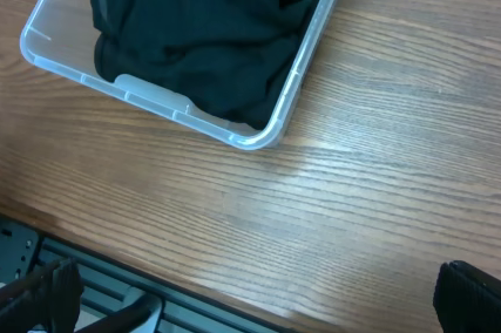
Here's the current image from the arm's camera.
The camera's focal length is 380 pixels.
### how far ahead of the gripper tips is the container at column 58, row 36 along its axis
33.5 cm

### Does the container lie on the left-hand or right-hand side of the gripper?
left

